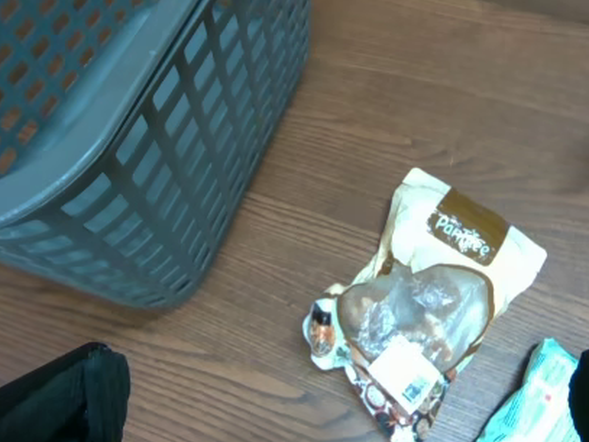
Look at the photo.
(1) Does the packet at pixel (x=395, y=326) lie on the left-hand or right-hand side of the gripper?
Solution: right
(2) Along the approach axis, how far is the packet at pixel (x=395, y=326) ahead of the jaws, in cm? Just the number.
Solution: 23.3
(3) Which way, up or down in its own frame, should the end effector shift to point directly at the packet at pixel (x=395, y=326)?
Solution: down
